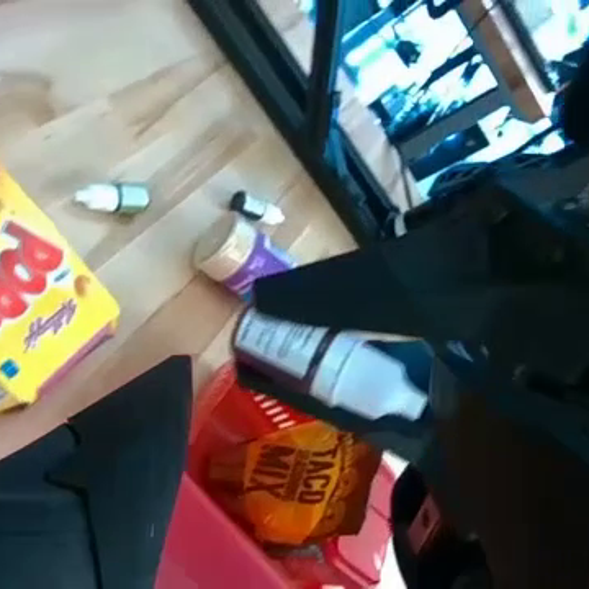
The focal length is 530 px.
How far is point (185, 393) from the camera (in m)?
0.097
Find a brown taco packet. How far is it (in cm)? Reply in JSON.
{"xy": [288, 481], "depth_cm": 29.7}
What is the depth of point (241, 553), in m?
0.265
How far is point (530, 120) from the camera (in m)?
1.322
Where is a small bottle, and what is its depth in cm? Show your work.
Location: (318, 359)
Opposite edges: (319, 400), (341, 333)
Apparent size = sqrt((341 - 319)^2 + (400 - 333)^2) = 71 px
Physical size: about 1.7 cm
Distance from the camera = focal length * physical size / apparent size = 530 * 1.7 / 71 = 12.7 cm
